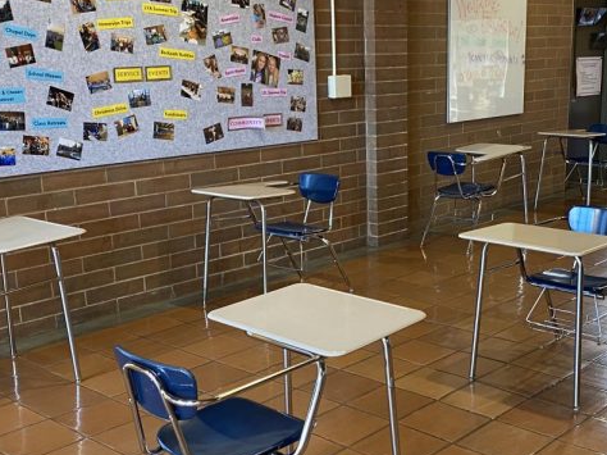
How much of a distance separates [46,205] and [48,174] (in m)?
0.16

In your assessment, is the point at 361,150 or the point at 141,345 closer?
the point at 141,345

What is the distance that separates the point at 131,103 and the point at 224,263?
47.4 inches

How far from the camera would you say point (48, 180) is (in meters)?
4.51

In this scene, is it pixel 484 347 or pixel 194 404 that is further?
pixel 484 347

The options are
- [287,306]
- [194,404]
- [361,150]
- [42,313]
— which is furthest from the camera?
[361,150]

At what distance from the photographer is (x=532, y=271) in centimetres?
560

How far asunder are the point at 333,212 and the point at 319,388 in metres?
3.88

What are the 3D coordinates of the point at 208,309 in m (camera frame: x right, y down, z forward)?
(-0.56, 0.48, 4.94)

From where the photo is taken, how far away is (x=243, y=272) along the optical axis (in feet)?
18.2

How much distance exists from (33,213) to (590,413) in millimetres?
2937

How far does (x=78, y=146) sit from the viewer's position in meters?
4.61

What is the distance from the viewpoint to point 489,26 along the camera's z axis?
7095mm

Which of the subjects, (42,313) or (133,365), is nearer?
(133,365)

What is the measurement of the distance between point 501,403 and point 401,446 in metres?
0.60

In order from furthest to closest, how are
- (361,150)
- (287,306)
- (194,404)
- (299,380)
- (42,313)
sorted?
(361,150)
(42,313)
(299,380)
(287,306)
(194,404)

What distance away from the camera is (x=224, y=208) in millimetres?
5373

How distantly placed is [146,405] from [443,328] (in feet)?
8.48

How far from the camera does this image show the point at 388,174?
6.31 m

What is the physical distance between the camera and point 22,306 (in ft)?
14.7

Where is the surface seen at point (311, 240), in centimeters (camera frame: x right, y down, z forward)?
(6, 9, 590)

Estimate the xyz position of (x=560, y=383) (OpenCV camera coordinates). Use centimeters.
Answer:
(118, 72, 371)

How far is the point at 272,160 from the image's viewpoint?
5.56 meters
